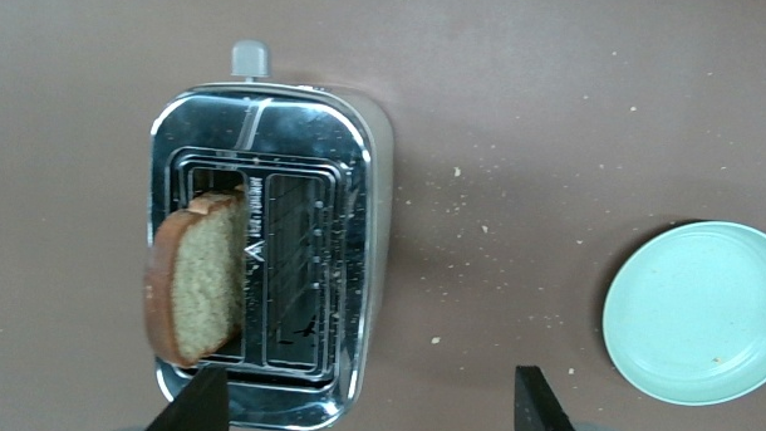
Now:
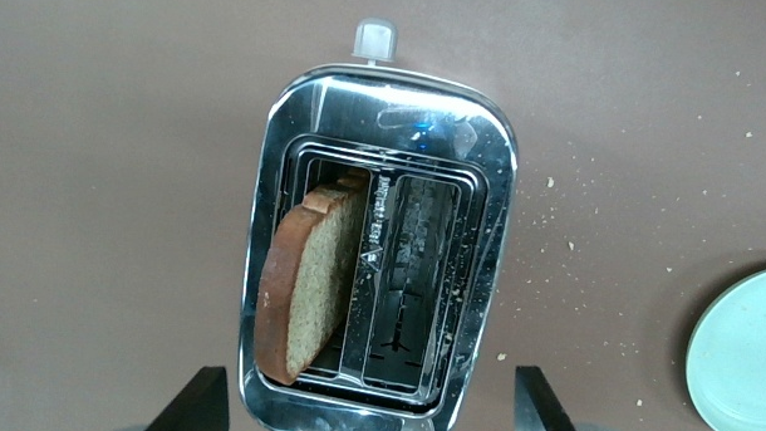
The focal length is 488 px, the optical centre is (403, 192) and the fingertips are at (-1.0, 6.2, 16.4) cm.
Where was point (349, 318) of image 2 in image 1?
[245, 306]
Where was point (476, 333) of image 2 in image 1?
[358, 309]
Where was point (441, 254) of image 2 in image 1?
[315, 241]
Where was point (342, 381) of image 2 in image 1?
[247, 365]
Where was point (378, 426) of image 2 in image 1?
[285, 403]
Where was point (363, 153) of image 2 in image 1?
[235, 159]
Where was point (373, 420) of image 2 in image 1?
[279, 398]
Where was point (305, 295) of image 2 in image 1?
[192, 287]
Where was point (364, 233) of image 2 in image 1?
[246, 229]
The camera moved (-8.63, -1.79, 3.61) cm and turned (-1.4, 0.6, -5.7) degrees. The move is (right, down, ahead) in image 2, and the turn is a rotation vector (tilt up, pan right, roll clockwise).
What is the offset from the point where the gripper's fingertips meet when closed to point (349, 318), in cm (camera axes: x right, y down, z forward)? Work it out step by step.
In image 1: (245, 306)
Lens distortion: small
Corrected for the turn = (245, 306) rotated by (1.4, -0.6, 5.7) degrees = (230, 277)
Parallax in x = 230 - 349 = -119 px
Pixels from centre = 230 - 403 = -173 px
Depth = (focal length · move right - pixels from centre · move ahead) / parallax = (488 · (-8.63) - (-173) · 3.61) / (-119) = (-4211.44 - (-624.53)) / (-119) = -3586.91 / (-119) = 30.1 cm
Right of the camera = (x - centre x) · depth / focal length = (349 - 403) · 30.1 / 488 = -3.3 cm
Down from the camera = (y - centre y) · depth / focal length = (318 - 192) · 30.1 / 488 = 7.8 cm
From the fingertips = (right, down, depth) - fingertips = (-3.3, 7.8, 30.1) - (-1.0, 6.2, 16.4) = (-2.3, 1.6, 13.7) cm
Is that point where the fingertips would close? no
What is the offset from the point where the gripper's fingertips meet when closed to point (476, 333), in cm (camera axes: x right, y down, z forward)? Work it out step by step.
In image 1: (358, 309)
Lens distortion: small
Corrected for the turn = (358, 309) rotated by (1.4, -0.6, 5.7) degrees = (342, 291)
Parallax in x = 342 - 476 = -134 px
Pixels from centre = 342 - 403 = -61 px
Depth = (focal length · move right - pixels from centre · move ahead) / parallax = (488 · (-8.63) - (-61) · 3.61) / (-134) = (-4211.44 - (-220.21)) / (-134) = -3991.23 / (-134) = 29.8 cm
Right of the camera = (x - centre x) · depth / focal length = (476 - 403) · 29.8 / 488 = 4.5 cm
Down from the camera = (y - centre y) · depth / focal length = (333 - 192) · 29.8 / 488 = 8.6 cm
From the fingertips = (right, down, depth) - fingertips = (4.5, 8.6, 29.8) - (-1.0, 6.2, 16.4) = (5.5, 2.4, 13.4) cm
Is that point where the fingertips would close? no
